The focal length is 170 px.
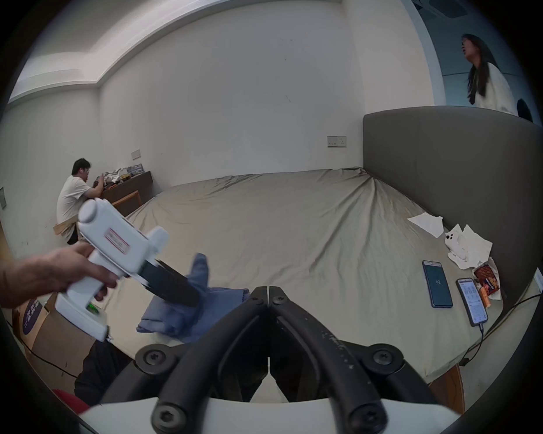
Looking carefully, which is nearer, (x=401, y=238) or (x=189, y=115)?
(x=401, y=238)

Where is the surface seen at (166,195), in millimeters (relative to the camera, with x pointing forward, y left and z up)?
(1292, 954, 190)

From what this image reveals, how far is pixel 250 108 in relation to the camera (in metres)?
1.212

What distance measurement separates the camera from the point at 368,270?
37.4 centimetres

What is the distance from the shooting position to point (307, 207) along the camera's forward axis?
75.2cm

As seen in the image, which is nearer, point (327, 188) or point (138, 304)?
point (138, 304)

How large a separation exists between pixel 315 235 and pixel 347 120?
1.205 m

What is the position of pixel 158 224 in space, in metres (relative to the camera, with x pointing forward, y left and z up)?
(0.770, 0.620, -0.043)

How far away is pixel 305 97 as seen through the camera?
1.127 meters

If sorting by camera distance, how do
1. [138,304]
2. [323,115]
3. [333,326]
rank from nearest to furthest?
[333,326] → [138,304] → [323,115]

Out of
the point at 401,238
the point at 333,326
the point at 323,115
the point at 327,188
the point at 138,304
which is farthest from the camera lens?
the point at 323,115

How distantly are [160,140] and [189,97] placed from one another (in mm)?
548

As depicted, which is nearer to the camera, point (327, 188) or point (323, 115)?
point (327, 188)

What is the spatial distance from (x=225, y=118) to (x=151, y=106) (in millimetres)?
928

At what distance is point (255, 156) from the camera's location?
4.627 feet

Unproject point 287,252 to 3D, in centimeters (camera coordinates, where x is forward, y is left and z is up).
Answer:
(49.1, -4.7, -10.9)

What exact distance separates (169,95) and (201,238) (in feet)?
5.215

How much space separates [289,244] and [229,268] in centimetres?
20.5

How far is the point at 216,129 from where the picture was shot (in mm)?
1317

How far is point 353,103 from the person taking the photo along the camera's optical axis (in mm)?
1090

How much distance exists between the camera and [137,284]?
392 mm

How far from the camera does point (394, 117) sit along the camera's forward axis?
0.682 metres

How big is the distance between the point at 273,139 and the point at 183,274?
49.57 inches
